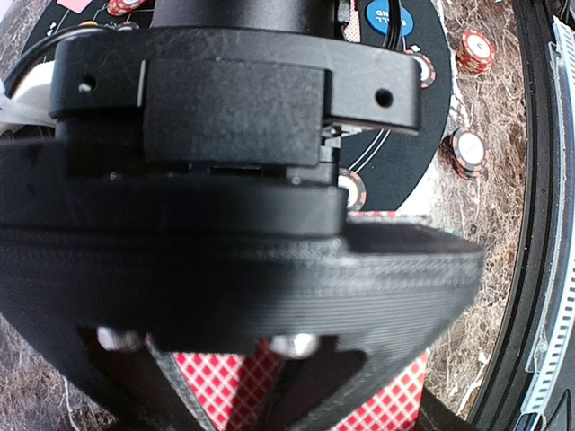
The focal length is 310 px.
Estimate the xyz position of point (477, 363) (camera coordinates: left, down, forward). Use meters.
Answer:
(-0.190, 0.140, 0.230)

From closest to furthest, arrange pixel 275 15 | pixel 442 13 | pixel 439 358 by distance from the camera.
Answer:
pixel 275 15 → pixel 439 358 → pixel 442 13

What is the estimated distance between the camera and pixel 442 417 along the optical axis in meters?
0.055

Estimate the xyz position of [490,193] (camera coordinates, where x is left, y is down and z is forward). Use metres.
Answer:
(-0.196, -0.022, 0.240)

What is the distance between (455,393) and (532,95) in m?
0.328

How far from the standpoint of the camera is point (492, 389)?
0.746 ft

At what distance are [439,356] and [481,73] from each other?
283 millimetres

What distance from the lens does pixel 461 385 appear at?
0.229 m

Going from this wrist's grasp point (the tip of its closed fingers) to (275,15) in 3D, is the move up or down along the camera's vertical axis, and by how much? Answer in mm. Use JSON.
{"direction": "up", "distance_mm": 98}

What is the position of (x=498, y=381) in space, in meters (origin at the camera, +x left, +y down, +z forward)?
(-0.223, 0.168, 0.228)

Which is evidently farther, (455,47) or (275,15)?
(455,47)

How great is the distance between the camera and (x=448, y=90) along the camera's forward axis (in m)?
0.245

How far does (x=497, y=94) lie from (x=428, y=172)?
133mm

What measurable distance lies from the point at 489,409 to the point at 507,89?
33.9 centimetres

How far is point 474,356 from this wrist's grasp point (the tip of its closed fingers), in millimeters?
242

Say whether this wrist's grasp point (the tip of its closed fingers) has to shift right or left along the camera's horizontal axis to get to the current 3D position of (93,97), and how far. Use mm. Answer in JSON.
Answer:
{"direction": "left", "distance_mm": 32}

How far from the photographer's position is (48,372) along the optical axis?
0.229 metres

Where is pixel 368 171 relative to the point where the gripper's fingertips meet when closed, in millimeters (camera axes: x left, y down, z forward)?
(-69, -91, 147)

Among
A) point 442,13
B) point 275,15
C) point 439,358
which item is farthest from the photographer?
point 442,13

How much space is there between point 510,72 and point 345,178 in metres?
0.245

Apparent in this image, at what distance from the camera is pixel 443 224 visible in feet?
0.784

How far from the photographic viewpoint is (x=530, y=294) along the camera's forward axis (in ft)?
0.765

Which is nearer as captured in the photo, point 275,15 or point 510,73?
point 275,15

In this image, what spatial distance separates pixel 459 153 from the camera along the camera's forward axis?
8.91 inches

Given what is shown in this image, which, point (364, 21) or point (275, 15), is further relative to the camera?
point (364, 21)

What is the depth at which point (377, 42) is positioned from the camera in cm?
24.6
